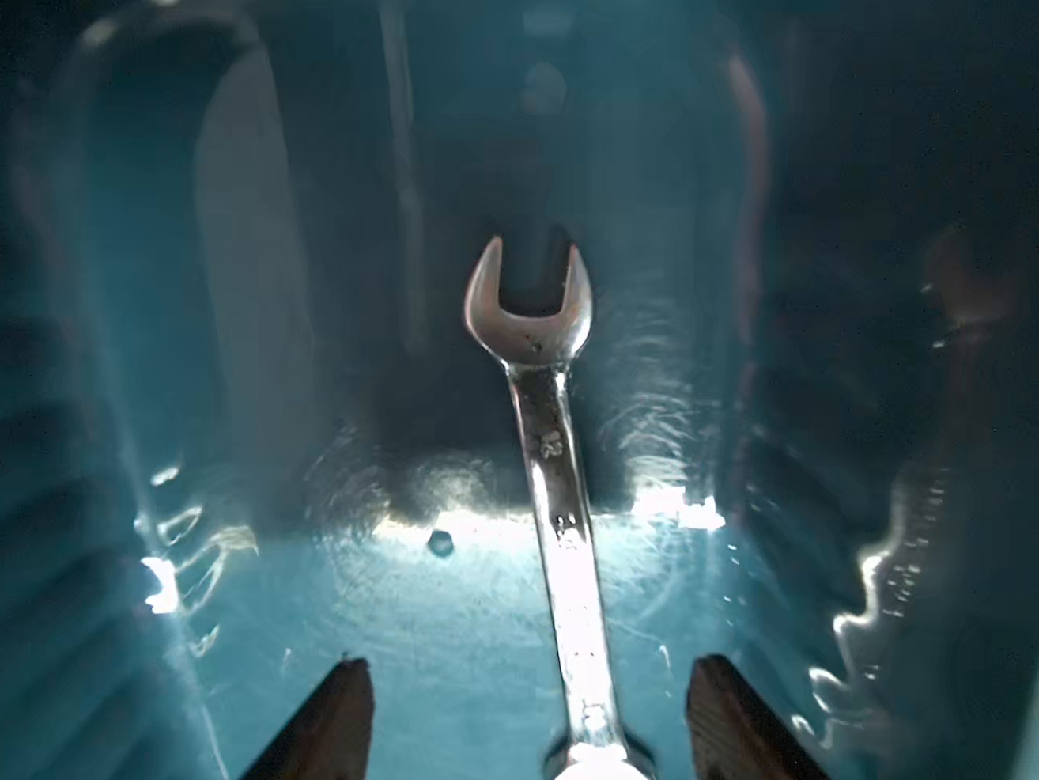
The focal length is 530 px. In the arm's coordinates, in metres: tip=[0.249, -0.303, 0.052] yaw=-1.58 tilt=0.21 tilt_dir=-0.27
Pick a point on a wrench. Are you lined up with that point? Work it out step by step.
Wrench: pixel (556, 502)
Going straight down, the gripper lands at: (523, 570)
Error right in the image ≈ 0.008 m
Error up in the image ≈ 0.018 m
Image right, in the arm's axes = (cos(yaw), sin(yaw)) = (cos(-1.58), sin(-1.58)) = (-0.009, -1.000)
Image up, in the arm's axes = (-sin(yaw), cos(yaw)) = (1.000, -0.009)
Move = error right * image right + error up * image up = 0.008 * (-0.009, -1.000) + 0.018 * (1.000, -0.009) = (0.018, -0.008) m
Target = tip + move = (0.249, -0.303) + (0.018, -0.008) = (0.267, -0.311) m
Distance to move = sqrt(0.018^2 + (-0.008)^2) = 0.01970 m
Lined up (within 0.02 m)? 0.01970 < 0.02, so yes
